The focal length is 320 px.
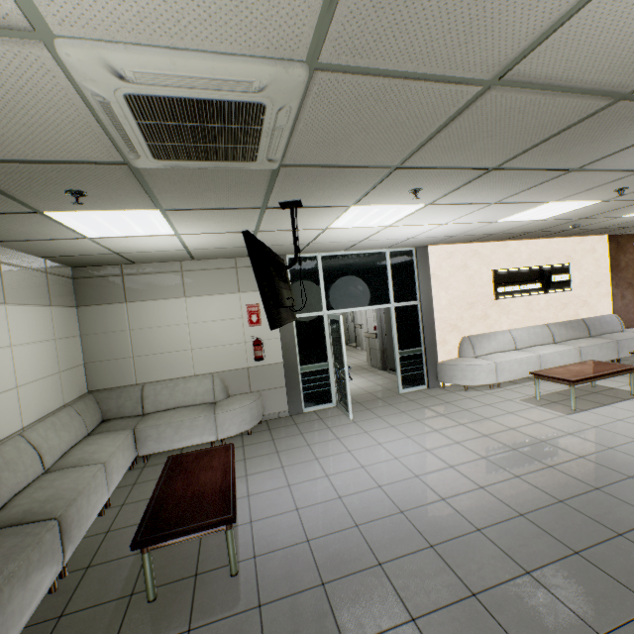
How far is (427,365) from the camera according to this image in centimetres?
733

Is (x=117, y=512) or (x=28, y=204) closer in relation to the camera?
(x=28, y=204)

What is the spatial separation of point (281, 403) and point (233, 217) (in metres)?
4.13

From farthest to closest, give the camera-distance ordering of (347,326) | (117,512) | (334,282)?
(347,326) → (334,282) → (117,512)

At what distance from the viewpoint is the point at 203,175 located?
96.0 inches

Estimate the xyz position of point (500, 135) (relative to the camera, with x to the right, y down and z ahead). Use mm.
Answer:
(1324, -1309, 2283)

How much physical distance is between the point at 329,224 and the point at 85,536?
4592mm

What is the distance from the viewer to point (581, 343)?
25.0 feet

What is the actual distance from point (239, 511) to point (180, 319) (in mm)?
3648

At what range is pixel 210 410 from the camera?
542 cm

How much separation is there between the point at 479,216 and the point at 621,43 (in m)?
3.50

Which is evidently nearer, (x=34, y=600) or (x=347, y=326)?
(x=34, y=600)

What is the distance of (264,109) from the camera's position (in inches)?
63.7

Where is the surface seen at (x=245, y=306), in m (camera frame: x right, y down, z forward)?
(-1.42, -0.21, 6.29)

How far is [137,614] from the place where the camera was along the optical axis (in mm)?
2426

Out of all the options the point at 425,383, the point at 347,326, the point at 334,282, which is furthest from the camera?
the point at 347,326

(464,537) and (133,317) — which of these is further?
(133,317)

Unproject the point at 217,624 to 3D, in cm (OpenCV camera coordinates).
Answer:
(-72, 222, 228)

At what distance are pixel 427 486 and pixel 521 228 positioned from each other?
17.5 feet

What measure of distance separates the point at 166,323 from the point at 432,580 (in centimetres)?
541

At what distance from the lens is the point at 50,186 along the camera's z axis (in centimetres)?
235

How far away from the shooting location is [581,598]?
220cm

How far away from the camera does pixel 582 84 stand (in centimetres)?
179
